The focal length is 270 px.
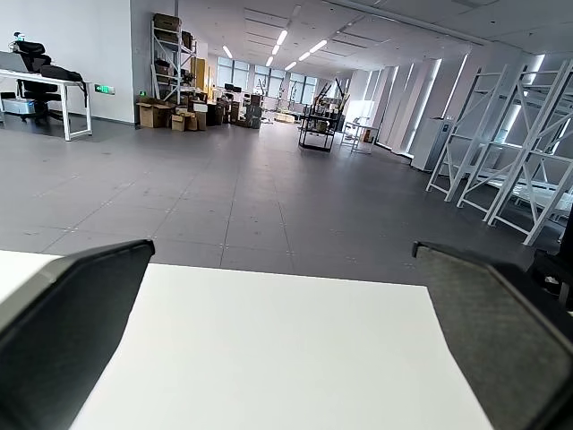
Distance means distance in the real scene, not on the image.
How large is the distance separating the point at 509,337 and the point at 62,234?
199.5 centimetres

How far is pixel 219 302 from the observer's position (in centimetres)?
39.7

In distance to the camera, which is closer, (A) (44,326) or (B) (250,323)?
(A) (44,326)

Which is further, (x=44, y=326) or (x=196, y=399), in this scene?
(x=196, y=399)

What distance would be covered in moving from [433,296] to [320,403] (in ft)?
0.865

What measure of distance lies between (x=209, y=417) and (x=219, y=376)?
43mm

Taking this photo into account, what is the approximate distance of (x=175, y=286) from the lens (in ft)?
1.350

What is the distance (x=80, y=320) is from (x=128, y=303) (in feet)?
0.074

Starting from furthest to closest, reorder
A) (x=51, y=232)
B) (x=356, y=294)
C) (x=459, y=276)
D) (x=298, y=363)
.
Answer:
1. (x=51, y=232)
2. (x=356, y=294)
3. (x=298, y=363)
4. (x=459, y=276)

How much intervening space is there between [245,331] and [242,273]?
0.402 feet

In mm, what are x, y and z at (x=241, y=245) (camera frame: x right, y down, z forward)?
(-294, 104, 1774)

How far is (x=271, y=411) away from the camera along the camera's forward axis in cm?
27.4

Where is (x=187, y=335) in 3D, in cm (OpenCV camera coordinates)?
(-12.2, 13.1, 33.8)

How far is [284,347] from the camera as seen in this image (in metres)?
0.348

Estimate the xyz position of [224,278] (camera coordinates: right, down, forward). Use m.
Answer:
(-0.102, 0.079, 0.446)

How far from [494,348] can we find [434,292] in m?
0.024

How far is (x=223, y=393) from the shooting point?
28.3cm

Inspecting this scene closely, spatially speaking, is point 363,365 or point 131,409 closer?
point 131,409

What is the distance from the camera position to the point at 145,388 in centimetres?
27.1

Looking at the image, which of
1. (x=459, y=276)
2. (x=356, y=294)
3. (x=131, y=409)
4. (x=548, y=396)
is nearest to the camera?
(x=548, y=396)

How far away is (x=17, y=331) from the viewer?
1.83 inches

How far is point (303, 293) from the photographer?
447 millimetres

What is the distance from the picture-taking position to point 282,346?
0.349 metres
